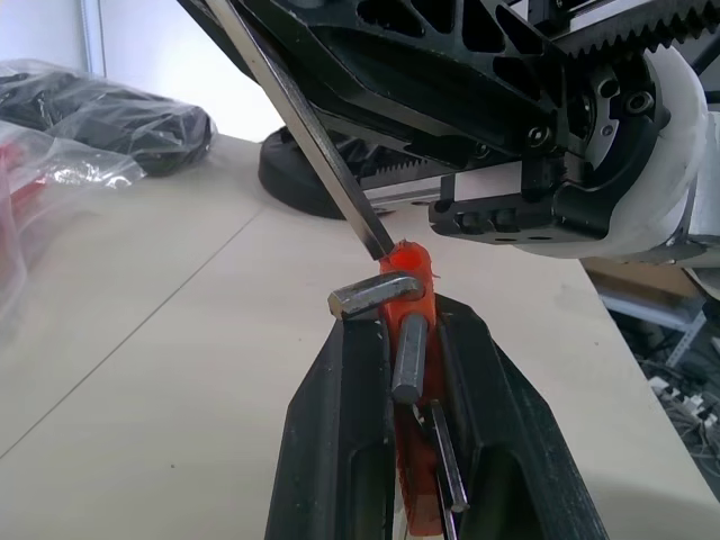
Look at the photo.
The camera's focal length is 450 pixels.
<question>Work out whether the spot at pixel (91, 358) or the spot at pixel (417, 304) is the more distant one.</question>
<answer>The spot at pixel (91, 358)</answer>
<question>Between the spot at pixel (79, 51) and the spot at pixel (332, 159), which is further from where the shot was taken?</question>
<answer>The spot at pixel (79, 51)</answer>
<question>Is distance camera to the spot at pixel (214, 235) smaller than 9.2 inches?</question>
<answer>No</answer>
